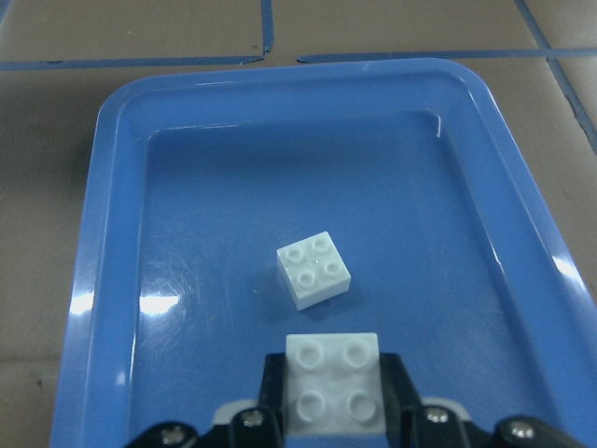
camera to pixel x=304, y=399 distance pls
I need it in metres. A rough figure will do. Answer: 0.14 m
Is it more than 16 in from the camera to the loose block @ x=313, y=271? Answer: Nope
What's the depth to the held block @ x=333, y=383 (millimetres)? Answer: 140 mm
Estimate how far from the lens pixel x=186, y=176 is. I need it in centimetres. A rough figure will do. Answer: 29 cm
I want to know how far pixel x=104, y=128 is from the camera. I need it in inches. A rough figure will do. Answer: 11 in
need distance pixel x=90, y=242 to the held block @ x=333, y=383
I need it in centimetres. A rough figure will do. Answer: 16 cm
